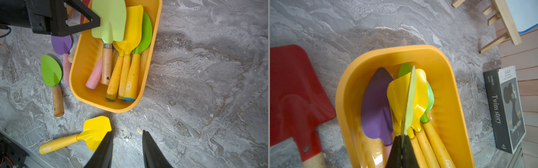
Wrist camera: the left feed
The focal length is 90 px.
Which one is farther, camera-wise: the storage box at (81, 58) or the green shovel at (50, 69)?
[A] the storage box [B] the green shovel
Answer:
B
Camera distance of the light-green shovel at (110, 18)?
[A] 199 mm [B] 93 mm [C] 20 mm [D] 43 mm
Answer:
A
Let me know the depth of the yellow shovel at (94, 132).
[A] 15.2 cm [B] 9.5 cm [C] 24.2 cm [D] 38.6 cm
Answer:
C
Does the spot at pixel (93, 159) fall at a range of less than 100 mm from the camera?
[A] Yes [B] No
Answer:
A
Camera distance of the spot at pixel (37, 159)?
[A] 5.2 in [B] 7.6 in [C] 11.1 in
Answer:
C
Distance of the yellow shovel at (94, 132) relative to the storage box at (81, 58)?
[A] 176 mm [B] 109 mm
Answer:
A
